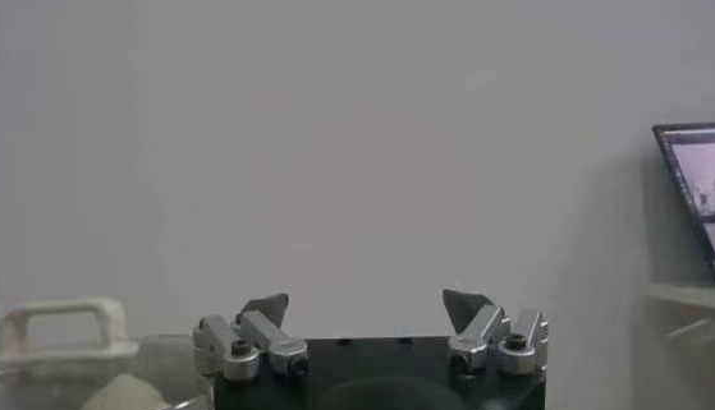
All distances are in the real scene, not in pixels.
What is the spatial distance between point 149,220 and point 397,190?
1.292 ft

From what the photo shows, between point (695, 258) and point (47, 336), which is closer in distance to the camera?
point (47, 336)

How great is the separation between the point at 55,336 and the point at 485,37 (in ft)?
2.745

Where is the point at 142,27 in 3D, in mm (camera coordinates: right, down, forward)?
(-346, -285, 674)

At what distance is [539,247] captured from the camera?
69.2cm

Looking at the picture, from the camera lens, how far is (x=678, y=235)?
707 millimetres

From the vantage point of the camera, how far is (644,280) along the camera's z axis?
0.698 m

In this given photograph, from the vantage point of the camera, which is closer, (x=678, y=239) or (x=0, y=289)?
(x=0, y=289)

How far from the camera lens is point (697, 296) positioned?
56.5 centimetres

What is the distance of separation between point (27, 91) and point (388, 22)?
22.99 inches

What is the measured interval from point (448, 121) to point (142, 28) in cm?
51.7

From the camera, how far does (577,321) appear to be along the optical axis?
687 mm

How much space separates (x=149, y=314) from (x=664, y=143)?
0.854 m

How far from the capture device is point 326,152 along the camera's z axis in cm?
68.0

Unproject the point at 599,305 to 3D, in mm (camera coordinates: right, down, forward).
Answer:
(399, 167, 691)

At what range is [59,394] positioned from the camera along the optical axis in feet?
1.327

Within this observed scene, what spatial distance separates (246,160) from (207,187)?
0.073 meters

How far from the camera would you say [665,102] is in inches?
28.55

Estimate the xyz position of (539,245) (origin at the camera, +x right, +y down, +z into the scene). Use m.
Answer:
(0.299, 0.067, 0.692)

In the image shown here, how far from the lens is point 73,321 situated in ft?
2.090
